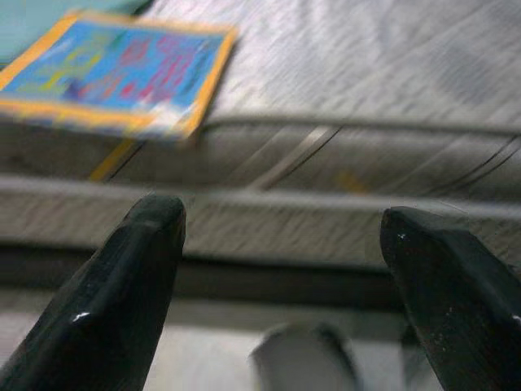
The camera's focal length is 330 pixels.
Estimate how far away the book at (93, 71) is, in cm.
29.3
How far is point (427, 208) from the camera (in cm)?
28.2
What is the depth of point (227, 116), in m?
0.265
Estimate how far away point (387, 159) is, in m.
0.263
